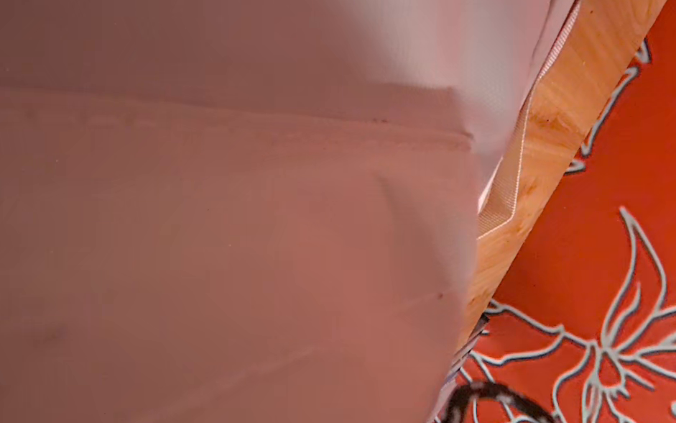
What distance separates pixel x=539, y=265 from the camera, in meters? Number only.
0.56
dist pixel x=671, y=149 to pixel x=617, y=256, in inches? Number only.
5
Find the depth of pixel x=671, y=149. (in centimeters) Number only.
46
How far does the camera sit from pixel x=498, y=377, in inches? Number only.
24
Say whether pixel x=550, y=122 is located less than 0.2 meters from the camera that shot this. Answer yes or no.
no
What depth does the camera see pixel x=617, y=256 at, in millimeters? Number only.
503
